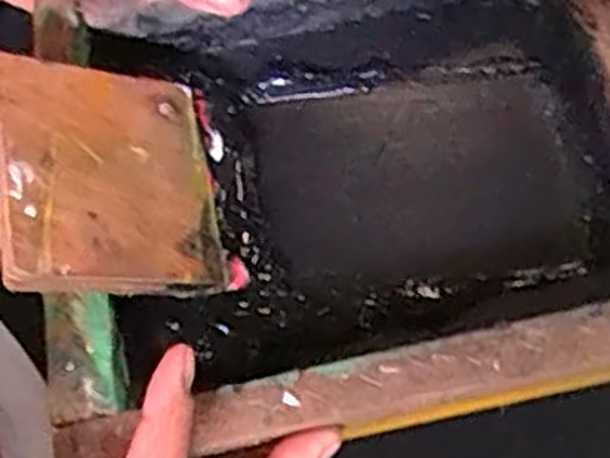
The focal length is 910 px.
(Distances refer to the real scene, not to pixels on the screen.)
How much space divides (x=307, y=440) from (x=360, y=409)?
23mm

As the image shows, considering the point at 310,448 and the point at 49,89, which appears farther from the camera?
the point at 49,89

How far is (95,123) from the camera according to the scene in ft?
1.28

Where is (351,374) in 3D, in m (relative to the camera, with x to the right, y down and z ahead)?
(0.018, 0.055, 0.348)

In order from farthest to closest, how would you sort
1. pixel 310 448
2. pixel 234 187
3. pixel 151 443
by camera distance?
pixel 234 187 → pixel 310 448 → pixel 151 443

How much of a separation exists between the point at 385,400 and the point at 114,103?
17.2 centimetres

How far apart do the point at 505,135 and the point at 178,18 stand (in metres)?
0.17

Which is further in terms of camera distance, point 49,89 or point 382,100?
point 382,100

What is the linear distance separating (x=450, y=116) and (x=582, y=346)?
0.14 meters

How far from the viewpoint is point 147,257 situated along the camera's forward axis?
37.5 cm

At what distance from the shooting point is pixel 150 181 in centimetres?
39.2

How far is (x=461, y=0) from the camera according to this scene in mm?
443

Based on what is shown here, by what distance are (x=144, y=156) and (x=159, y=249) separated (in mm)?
44

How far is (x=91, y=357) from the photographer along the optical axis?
1.196 ft

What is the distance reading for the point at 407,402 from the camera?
34.5cm

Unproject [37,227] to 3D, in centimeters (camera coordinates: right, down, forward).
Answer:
(-10.1, -0.1, 35.3)

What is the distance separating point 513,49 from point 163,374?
0.24m

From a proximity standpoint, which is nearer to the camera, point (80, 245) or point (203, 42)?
point (80, 245)

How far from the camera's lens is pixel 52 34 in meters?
0.43

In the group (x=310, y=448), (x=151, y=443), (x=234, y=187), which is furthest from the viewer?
(x=234, y=187)

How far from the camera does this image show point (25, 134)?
1.208 ft

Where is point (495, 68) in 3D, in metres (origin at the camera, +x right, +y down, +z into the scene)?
(0.093, -0.078, 0.439)

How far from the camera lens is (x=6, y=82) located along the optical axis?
37.1cm
